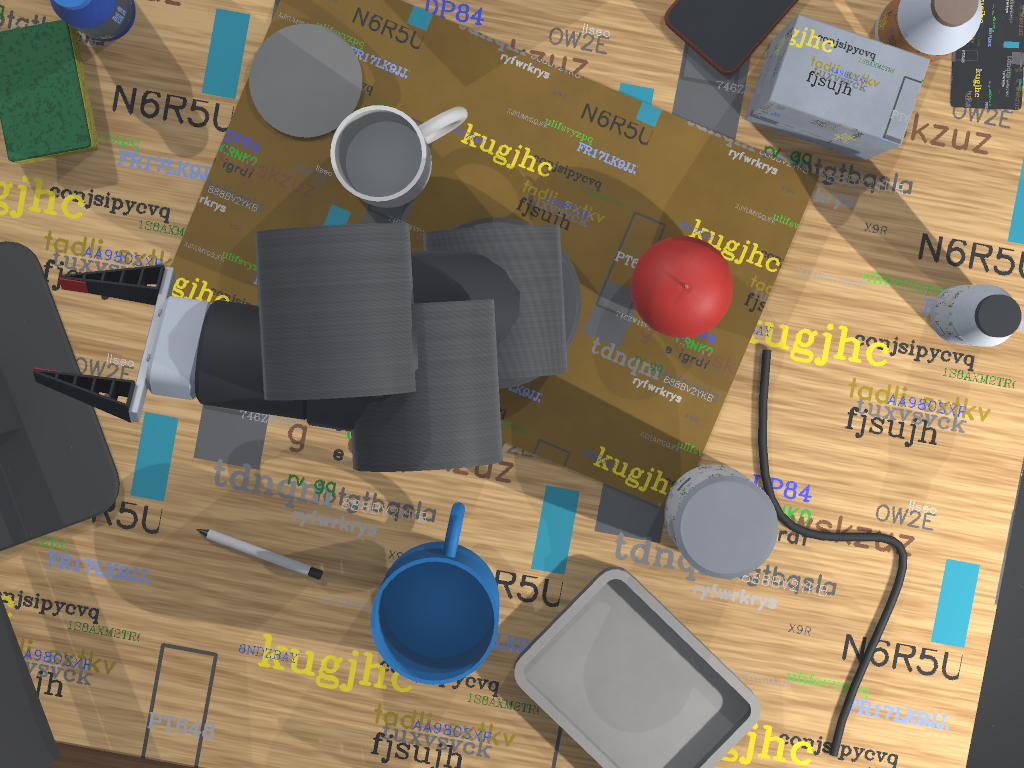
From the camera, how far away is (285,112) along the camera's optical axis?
1630 mm

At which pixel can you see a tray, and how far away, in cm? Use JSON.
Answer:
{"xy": [634, 681], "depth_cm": 164.9}

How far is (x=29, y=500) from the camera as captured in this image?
1.637 metres

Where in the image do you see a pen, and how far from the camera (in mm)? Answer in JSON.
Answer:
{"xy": [261, 553], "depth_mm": 1641}

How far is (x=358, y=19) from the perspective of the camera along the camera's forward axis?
5.351 ft

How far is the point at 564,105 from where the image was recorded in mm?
1633

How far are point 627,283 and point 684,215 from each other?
67mm

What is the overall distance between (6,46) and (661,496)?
59.3cm

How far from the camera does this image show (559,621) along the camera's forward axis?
1629mm

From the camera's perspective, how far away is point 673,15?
1624 mm

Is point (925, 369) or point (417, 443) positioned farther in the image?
point (925, 369)

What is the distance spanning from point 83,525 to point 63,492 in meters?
0.031

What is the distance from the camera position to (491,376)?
1.384 metres

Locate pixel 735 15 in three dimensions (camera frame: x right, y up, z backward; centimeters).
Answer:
(16.8, 27.7, -162.4)

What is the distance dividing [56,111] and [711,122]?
0.490 meters

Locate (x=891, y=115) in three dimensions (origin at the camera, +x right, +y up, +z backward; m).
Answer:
(0.260, 0.184, -1.479)

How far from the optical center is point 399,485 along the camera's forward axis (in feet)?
5.401

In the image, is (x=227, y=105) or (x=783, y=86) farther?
(x=227, y=105)
